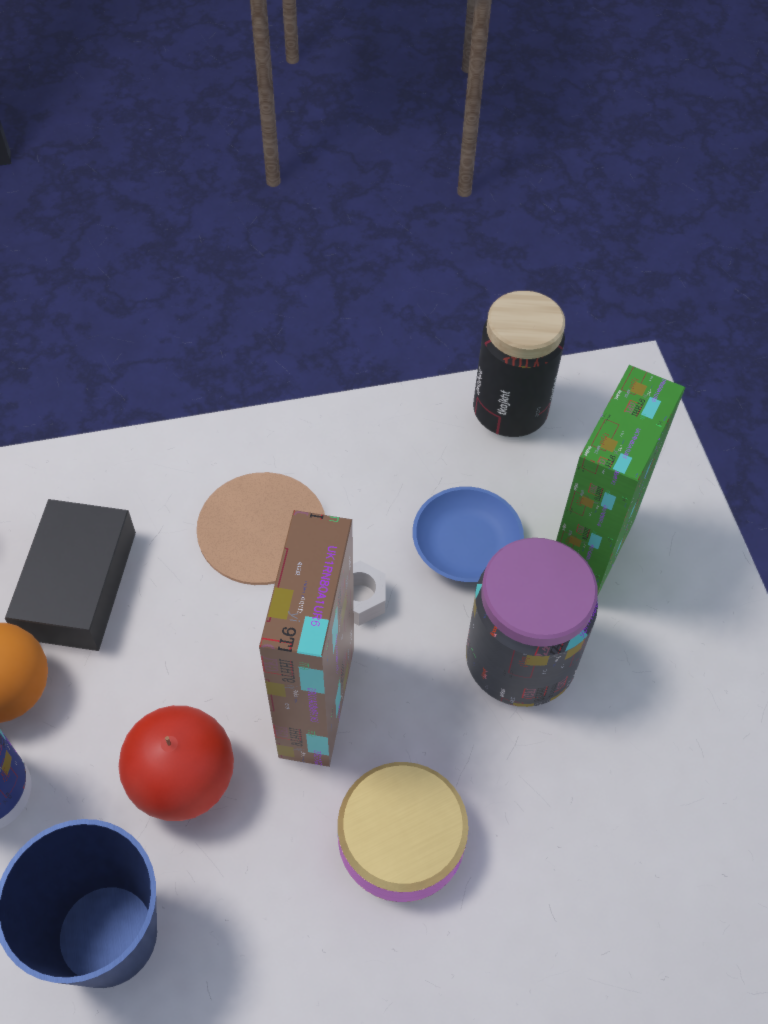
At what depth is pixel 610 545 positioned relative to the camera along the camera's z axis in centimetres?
79.4

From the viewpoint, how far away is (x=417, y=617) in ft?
2.835

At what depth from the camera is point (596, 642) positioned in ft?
2.807

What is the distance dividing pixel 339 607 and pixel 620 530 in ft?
0.675

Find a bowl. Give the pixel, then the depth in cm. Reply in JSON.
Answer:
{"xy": [464, 531], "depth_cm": 90.0}

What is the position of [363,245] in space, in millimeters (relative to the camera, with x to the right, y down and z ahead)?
(-39, -510, 2214)

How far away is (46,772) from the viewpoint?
2.613 feet

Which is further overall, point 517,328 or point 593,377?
point 593,377

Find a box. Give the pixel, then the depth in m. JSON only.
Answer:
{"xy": [310, 636], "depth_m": 0.654}

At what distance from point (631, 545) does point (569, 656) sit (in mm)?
168

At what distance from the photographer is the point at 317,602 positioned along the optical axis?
2.184 feet

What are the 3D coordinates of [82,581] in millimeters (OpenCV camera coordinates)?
(-218, 50, 836)

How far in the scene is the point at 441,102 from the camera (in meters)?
2.437

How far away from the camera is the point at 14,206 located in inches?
88.73

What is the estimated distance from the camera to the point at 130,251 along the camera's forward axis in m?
2.196

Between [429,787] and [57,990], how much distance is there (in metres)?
0.264

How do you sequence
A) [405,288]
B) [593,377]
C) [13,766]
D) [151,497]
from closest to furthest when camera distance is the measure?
[13,766]
[151,497]
[593,377]
[405,288]

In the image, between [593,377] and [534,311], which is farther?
[593,377]

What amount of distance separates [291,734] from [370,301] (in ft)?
4.853
